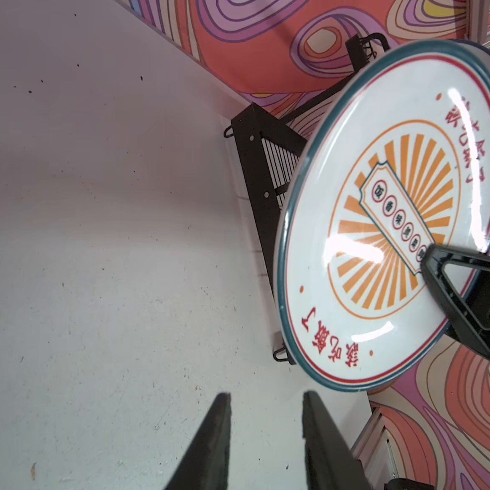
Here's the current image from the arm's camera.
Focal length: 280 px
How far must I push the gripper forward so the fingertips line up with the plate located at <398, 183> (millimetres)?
84
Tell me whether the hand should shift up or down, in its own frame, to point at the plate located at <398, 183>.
up
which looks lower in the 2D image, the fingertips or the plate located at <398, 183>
the fingertips
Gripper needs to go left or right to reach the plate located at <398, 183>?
right
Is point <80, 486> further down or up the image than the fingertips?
down
